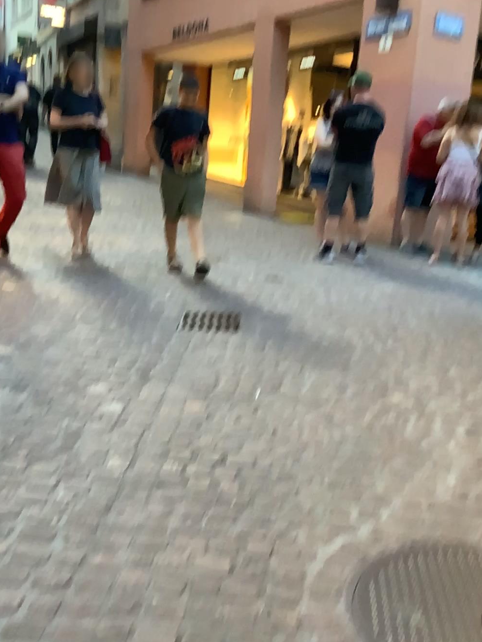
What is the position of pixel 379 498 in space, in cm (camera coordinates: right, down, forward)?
(47, 60, 261)

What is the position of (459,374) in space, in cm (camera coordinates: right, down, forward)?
(114, 28, 404)

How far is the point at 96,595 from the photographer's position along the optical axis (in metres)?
1.99

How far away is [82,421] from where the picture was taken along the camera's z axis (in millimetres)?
3105

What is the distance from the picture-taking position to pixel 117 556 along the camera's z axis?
2.17 meters

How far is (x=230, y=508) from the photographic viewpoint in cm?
249

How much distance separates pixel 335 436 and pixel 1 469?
1.31 meters

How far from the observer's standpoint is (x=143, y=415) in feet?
10.7

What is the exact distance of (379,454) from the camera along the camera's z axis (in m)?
2.97

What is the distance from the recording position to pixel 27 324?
4.37m

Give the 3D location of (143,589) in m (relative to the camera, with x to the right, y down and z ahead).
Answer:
(-0.26, 0.71, 2.03)

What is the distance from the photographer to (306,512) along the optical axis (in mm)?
2492

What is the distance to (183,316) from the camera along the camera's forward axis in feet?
16.2
